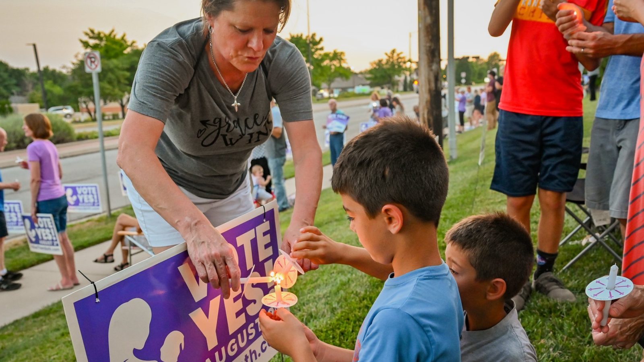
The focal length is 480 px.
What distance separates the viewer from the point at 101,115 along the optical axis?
877 centimetres

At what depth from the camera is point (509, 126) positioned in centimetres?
299

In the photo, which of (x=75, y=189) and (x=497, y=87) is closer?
(x=75, y=189)

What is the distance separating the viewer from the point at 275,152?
9.23m

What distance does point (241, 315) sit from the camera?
202cm

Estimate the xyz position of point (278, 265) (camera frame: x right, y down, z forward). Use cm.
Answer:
(-15, 30, 170)

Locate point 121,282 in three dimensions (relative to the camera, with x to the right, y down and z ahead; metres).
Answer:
(-0.61, 0.31, 1.45)

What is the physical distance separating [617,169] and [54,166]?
569 cm

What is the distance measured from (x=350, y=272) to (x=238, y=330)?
94.1 inches

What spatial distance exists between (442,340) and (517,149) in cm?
206

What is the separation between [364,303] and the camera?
3.37 meters

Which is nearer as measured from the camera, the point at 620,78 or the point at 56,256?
the point at 620,78

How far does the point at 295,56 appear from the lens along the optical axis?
6.88 feet

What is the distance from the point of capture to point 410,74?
69.6m

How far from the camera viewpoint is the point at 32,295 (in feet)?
18.4

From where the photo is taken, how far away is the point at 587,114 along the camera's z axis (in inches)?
518

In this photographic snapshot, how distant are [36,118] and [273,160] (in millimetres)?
4350

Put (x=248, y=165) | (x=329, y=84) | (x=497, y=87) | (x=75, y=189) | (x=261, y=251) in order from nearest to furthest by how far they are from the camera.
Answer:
(x=261, y=251), (x=248, y=165), (x=75, y=189), (x=497, y=87), (x=329, y=84)

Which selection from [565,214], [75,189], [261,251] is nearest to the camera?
[261,251]

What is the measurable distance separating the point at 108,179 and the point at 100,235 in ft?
26.3

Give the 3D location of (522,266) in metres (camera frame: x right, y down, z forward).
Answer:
(0.81, 0.35, 1.93)

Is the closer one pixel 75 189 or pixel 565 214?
pixel 565 214

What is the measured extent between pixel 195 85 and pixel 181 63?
0.44ft
